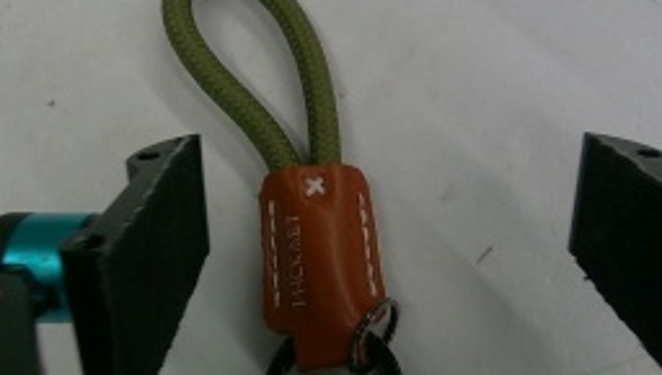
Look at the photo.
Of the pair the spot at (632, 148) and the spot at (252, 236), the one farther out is the spot at (252, 236).
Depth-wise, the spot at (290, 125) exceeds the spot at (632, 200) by 5.2 cm.
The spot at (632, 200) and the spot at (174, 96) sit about 10.3 cm from each other.
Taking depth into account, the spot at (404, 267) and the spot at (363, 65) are 5.0 cm apart.
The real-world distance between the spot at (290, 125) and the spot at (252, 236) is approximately 2.8 cm.
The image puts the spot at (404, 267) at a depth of 12.2 cm.
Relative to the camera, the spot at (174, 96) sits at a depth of 13.9 cm.
